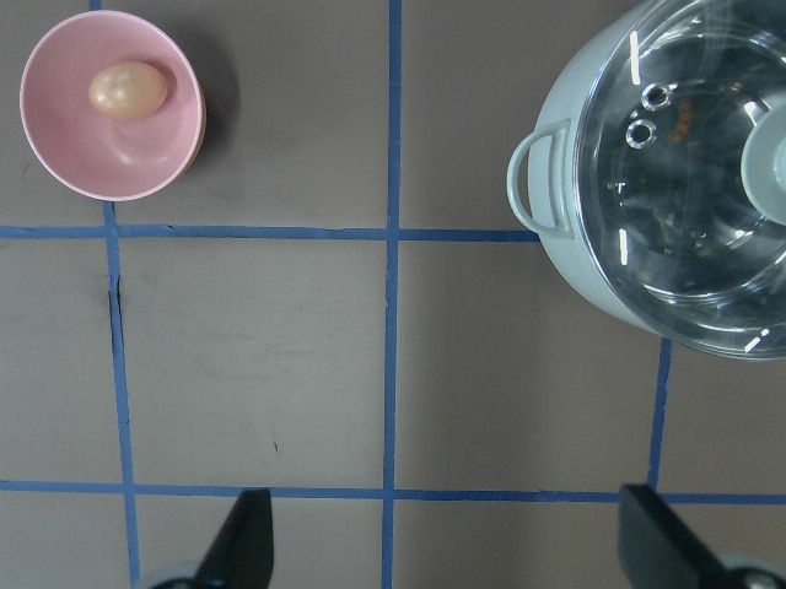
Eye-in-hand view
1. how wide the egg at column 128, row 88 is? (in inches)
Close to 2.3 inches.
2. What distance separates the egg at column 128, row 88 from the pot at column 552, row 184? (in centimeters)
Roughly 32.7 centimeters in a straight line.
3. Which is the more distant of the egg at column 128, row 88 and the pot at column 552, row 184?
The egg lies farther out.
